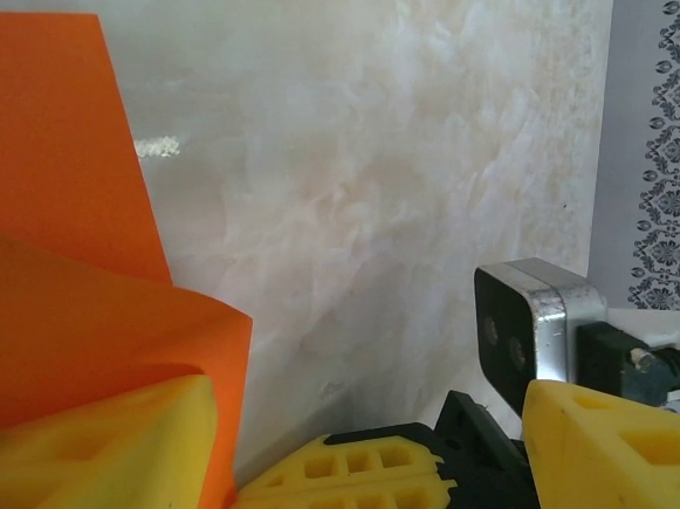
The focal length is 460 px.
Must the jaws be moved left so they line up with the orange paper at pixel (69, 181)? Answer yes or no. Yes.
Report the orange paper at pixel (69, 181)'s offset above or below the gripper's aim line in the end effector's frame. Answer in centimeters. 4.1 centimetres up.
